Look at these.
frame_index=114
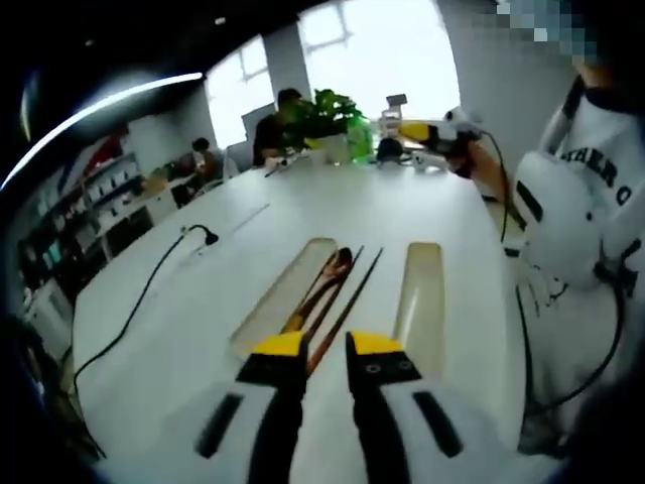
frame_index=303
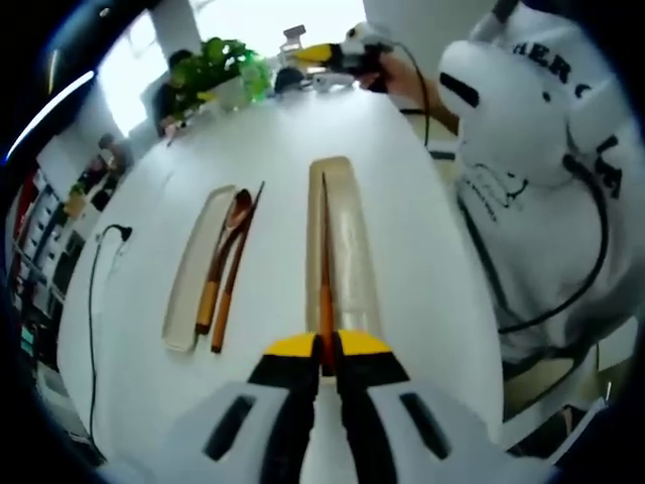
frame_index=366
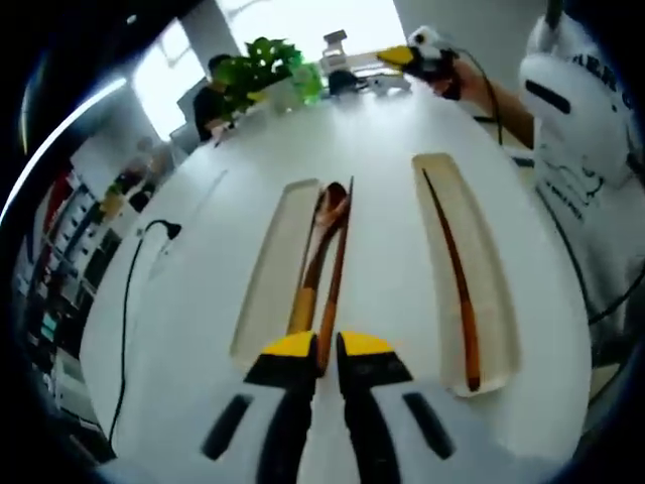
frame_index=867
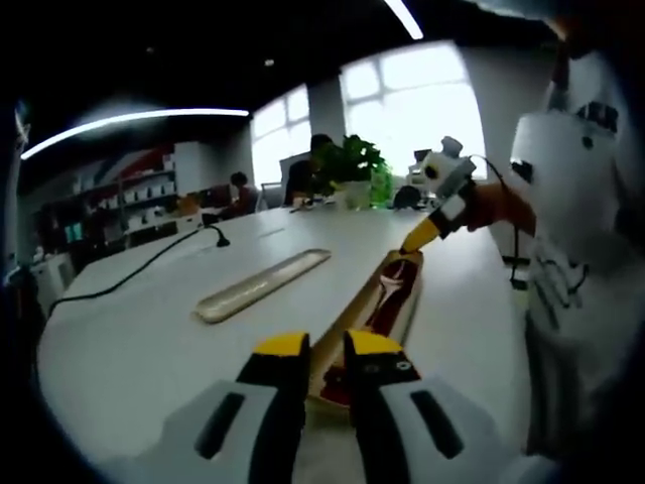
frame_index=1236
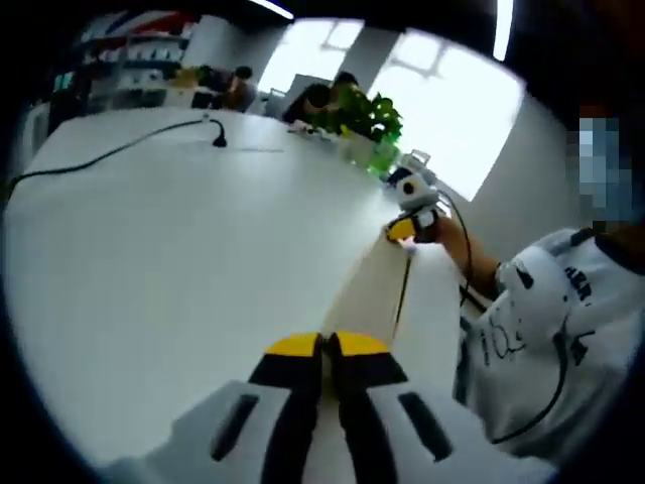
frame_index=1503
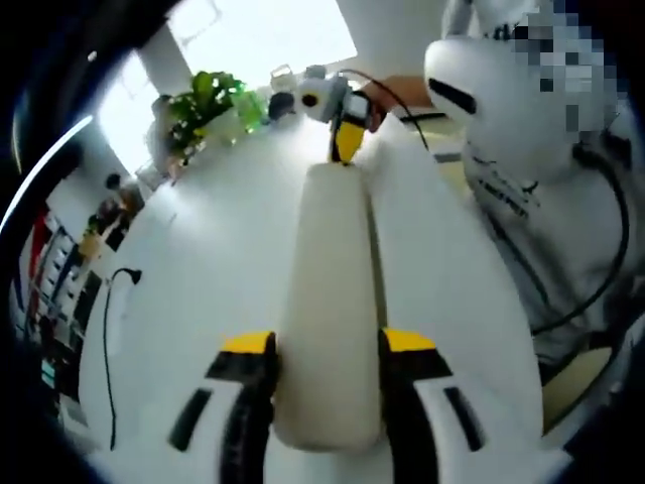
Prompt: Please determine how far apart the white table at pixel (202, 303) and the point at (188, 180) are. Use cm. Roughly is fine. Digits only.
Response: 60

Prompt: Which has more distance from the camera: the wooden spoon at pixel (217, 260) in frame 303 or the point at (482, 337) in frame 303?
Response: wooden spoon at pixel (217, 260) in frame 303

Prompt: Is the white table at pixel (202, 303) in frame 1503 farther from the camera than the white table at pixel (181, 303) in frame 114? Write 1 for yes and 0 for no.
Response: 0

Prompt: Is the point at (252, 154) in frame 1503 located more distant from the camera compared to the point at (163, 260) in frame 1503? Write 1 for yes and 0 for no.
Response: 1

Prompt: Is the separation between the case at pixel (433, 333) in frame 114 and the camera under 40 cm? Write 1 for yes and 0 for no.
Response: 1

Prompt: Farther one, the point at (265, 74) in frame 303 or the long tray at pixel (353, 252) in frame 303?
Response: point at (265, 74) in frame 303

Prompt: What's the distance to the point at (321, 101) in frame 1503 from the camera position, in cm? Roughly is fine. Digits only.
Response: 25

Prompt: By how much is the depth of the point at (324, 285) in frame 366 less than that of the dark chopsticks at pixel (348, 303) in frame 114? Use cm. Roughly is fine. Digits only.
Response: 7

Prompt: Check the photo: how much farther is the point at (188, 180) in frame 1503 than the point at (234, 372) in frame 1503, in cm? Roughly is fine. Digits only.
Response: 54

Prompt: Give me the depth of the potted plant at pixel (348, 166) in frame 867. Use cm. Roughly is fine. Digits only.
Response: 97

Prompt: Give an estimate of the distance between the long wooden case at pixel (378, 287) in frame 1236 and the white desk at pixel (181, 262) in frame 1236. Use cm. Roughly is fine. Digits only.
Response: 21

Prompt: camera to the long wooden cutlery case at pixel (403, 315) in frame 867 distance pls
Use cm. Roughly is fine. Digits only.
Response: 17

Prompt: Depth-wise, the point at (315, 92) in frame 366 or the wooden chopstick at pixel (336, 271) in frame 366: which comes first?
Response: wooden chopstick at pixel (336, 271) in frame 366

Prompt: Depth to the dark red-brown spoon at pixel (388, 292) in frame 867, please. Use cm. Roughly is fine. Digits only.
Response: 20

